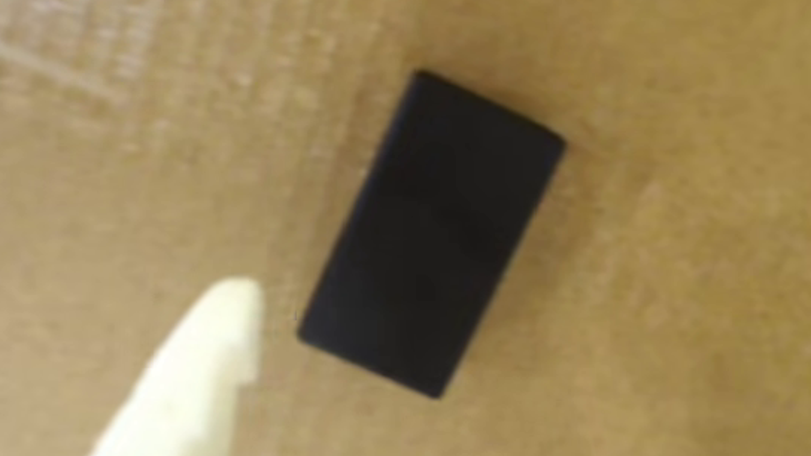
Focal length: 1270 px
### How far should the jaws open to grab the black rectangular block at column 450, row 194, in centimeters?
2.0 cm.

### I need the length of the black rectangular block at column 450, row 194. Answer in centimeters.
3.8 cm.

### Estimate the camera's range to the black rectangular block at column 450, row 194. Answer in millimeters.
161 mm.

